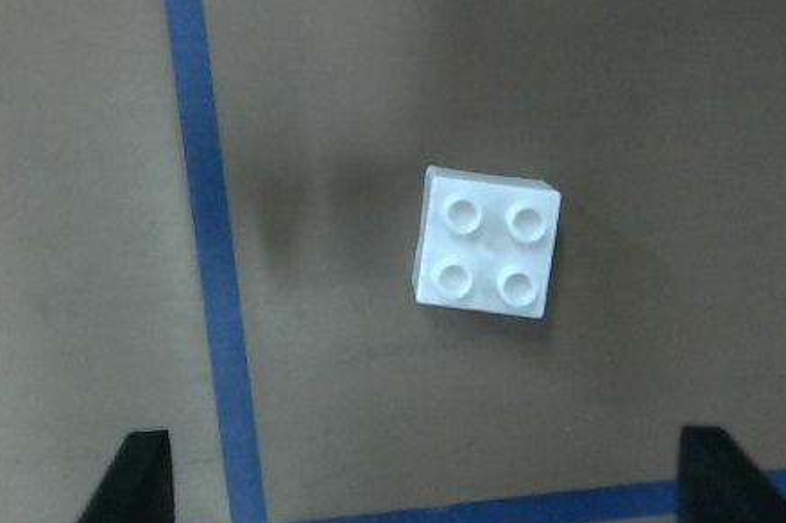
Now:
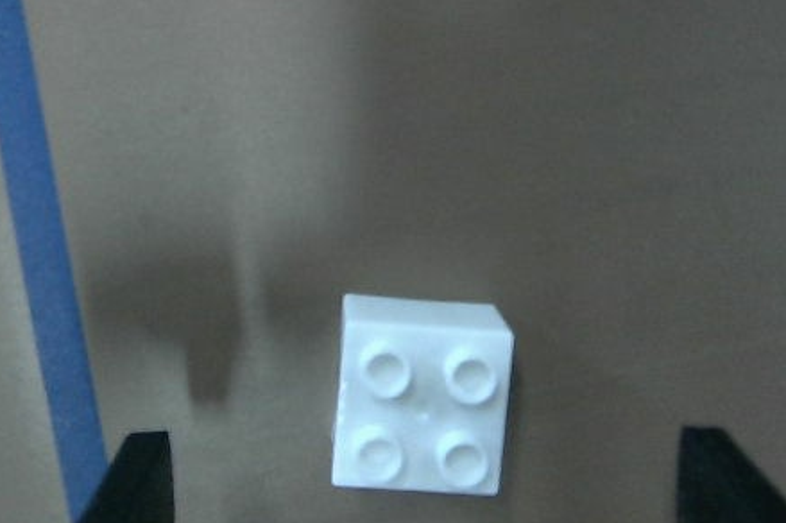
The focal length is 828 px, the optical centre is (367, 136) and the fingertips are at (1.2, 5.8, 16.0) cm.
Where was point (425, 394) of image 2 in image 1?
[491, 235]
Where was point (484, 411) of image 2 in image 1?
[536, 249]
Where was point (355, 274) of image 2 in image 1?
[436, 150]
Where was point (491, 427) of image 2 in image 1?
[541, 262]
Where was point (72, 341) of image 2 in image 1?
[217, 190]
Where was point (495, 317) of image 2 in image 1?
[545, 185]
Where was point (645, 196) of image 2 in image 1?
[670, 101]
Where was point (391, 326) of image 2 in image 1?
[467, 182]
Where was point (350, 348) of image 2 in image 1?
[435, 197]
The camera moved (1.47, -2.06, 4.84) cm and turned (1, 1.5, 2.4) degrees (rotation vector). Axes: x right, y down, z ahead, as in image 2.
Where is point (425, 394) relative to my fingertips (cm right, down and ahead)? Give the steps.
In image 1: (491, 235)
Lens distortion: small
Without the rotation = (491, 235) rotated by (-1, -1.5, -2.4) degrees = (473, 244)
Shift in y = 244 - 394 = -150 px
Pixels from centre = 244 - 136 = 108 px
Depth = (focal length · move down - pixels from centre · move ahead) / shift = (828 · (-2.06) - 108 · 4.84) / (-150) = (-1705.68 - 522.72) / (-150) = -2228.4 / (-150) = 14.9 cm
Right of the camera = (x - centre x) · depth / focal length = (425 - 367) · 14.9 / 828 = 1.0 cm
Down from the camera = (y - centre y) · depth / focal length = (394 - 136) · 14.9 / 828 = 4.6 cm
Offset = (right, down, depth) - fingertips = (1.0, 4.6, 14.9) - (1.2, 5.8, 16.0) = (-0.2, -1.2, -1.1) cm
Between the fingers? maybe
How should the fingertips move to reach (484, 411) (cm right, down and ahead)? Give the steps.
In image 1: (536, 249)
Lens distortion: small
Without the rotation = (536, 249) rotated by (-1, -1.5, -2.4) degrees = (519, 256)
Shift in y = 256 - 411 = -155 px
Pixels from centre = 256 - 136 = 120 px
Depth = (focal length · move down - pixels from centre · move ahead) / shift = (828 · (-2.06) - 120 · 4.84) / (-155) = (-1705.68 - 580.8) / (-155) = -2286.48 / (-155) = 14.8 cm
Right of the camera = (x - centre x) · depth / focal length = (484 - 367) · 14.8 / 828 = 2.1 cm
Down from the camera = (y - centre y) · depth / focal length = (411 - 136) · 14.8 / 828 = 4.9 cm
Offset = (right, down, depth) - fingertips = (2.1, 4.9, 14.8) - (1.2, 5.8, 16.0) = (0.9, -0.9, -1.2) cm
Between the fingers? maybe
